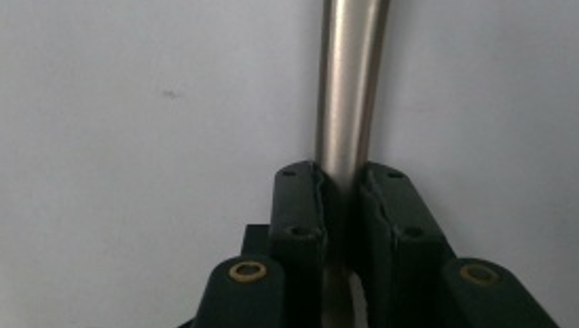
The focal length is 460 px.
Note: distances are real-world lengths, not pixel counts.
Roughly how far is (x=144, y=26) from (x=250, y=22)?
0.084 ft

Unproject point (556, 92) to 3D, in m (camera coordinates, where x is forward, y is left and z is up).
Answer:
(0.106, -0.062, 0.017)

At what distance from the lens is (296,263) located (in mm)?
70

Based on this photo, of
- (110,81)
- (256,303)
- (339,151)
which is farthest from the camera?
(110,81)

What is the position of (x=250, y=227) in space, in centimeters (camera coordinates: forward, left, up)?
(8.6, 0.7, -1.2)

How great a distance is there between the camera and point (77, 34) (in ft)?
0.36

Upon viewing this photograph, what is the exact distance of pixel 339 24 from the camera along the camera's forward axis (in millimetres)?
85

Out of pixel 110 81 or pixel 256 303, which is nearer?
pixel 256 303

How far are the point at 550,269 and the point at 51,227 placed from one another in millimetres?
123

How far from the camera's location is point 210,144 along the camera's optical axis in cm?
11.2

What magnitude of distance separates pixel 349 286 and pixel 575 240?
0.06m

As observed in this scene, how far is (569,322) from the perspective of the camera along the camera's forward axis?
0.364ft

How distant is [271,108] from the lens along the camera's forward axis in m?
0.11

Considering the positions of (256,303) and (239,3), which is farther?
(239,3)

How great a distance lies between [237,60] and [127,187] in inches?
1.63

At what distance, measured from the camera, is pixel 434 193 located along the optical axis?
0.11 meters

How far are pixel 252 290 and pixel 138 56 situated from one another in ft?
0.24

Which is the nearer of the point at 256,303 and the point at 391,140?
the point at 256,303

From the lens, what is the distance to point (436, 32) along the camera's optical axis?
0.349 ft

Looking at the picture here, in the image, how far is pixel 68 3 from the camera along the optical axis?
11.1 cm

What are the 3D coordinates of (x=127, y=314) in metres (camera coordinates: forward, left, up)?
(0.117, 0.041, -0.038)

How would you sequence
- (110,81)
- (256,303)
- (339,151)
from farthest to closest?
(110,81) → (339,151) → (256,303)

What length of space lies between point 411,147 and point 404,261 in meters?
0.05
